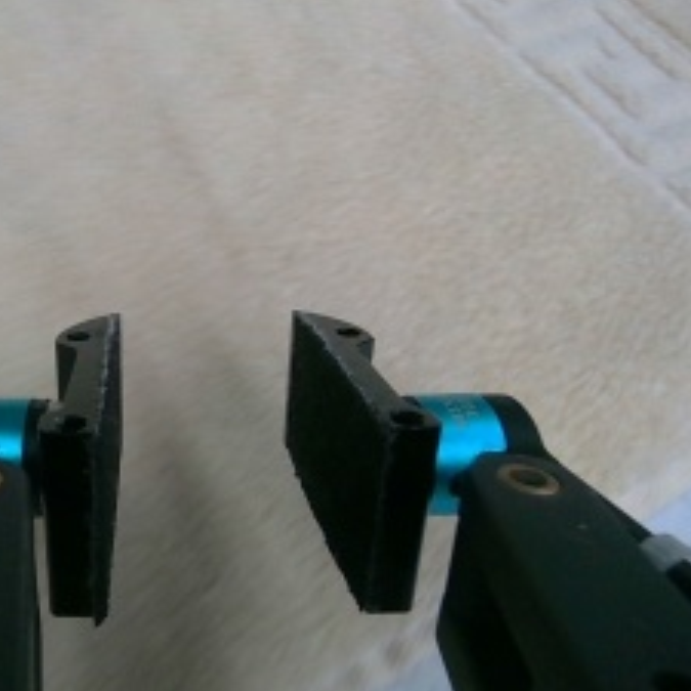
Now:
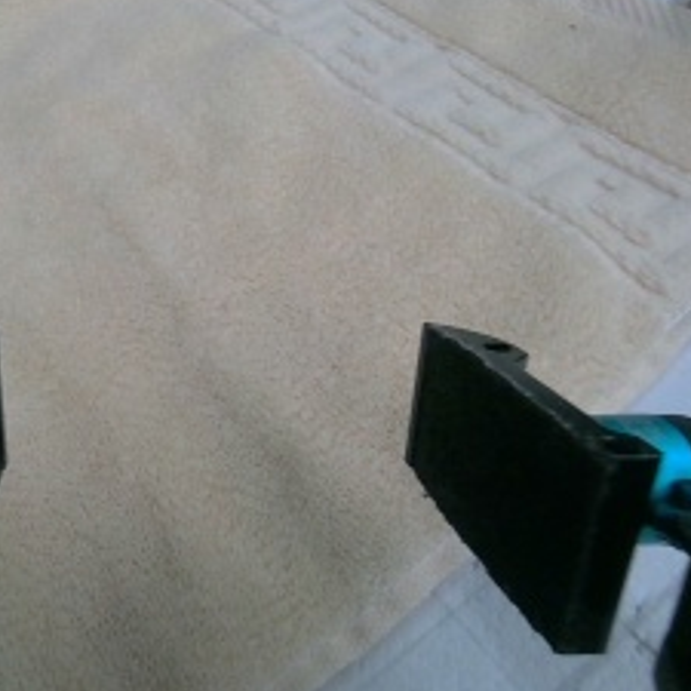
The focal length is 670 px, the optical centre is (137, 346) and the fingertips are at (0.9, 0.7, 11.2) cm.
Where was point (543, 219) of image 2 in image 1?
[681, 215]
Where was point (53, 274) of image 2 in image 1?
[93, 185]
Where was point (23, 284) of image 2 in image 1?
[56, 191]
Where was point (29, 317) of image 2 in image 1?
[61, 232]
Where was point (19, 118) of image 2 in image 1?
out of view
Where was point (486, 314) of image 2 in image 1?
[597, 319]
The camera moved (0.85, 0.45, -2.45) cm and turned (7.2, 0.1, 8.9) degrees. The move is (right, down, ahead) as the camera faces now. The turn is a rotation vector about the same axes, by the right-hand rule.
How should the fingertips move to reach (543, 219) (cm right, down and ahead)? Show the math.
In image 1: (681, 215)
Lens distortion: small
With the camera's turn undone = (681, 215) rotated by (-7.2, -0.1, -8.9) degrees = (646, 221)
Parallax in x = 646 - 543 = 103 px
Pixels from centre = 646 - 137 = 509 px
Depth = (focal length × move right - pixels from centre × move ahead) / parallax = (670 × 0.85 - 509 × (-2.45)) / 103 = (569.5 - (-1247.05)) / 103 = 1816.55 / 103 = 17.6 cm
Right of the camera = (x - centre x) × depth / focal length = (543 - 137) × 17.6 / 670 = 10.7 cm
Down from the camera = (y - centre y) × depth / focal length = (219 - 346) × 17.6 / 670 = -3.3 cm
Offset = (right, down, depth) - fingertips = (10.7, -3.3, 17.6) - (0.9, 0.7, 11.2) = (9.8, -4.0, 6.4) cm
If I closed now, would that point be between the fingertips? no
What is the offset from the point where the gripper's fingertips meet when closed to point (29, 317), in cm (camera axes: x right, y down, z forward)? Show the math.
In image 1: (61, 232)
Lens distortion: small
With the camera's turn undone = (61, 232) rotated by (-7.2, -0.1, -8.9) degrees = (51, 330)
Parallax in x = 51 - 29 = 22 px
Pixels from centre = 51 - 137 = -86 px
Depth = (focal length × move right - pixels from centre × move ahead) / parallax = (670 × 0.85 - (-86) × (-2.45)) / 22 = (569.5 - 210.7) / 22 = 358.8 / 22 = 16.3 cm
Right of the camera = (x - centre x) × depth / focal length = (29 - 137) × 16.3 / 670 = -2.6 cm
Down from the camera = (y - centre y) × depth / focal length = (317 - 346) × 16.3 / 670 = -0.7 cm
Offset = (right, down, depth) - fingertips = (-2.6, -0.7, 16.3) - (0.9, 0.7, 11.2) = (-3.5, -1.4, 5.1) cm
If I closed now, would that point be between the fingertips? no
